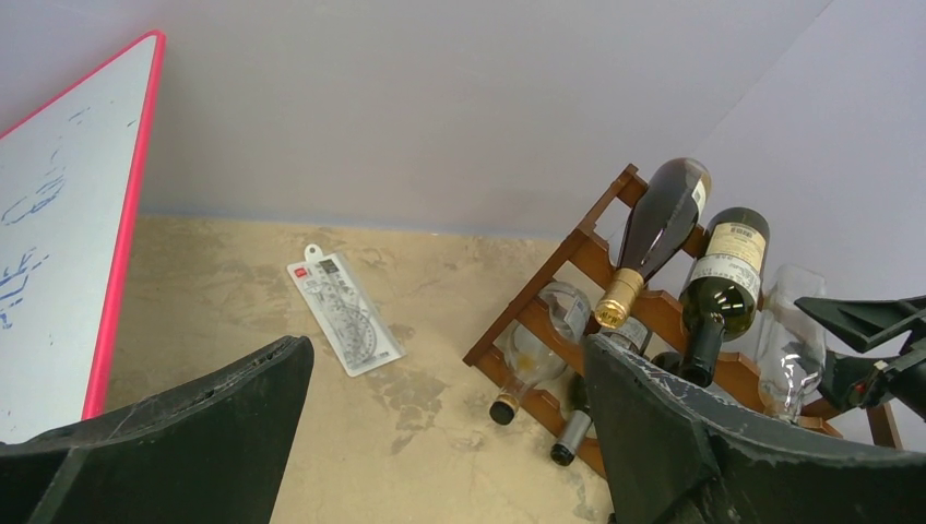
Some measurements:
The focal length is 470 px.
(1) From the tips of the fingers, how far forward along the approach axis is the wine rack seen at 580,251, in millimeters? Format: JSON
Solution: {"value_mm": 253}
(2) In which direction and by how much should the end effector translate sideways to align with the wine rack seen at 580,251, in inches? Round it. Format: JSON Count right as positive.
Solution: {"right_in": 5}
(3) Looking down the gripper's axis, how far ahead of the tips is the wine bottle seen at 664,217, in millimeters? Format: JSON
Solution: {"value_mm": 296}
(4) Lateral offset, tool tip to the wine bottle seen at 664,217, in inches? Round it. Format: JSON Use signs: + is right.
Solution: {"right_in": 9}
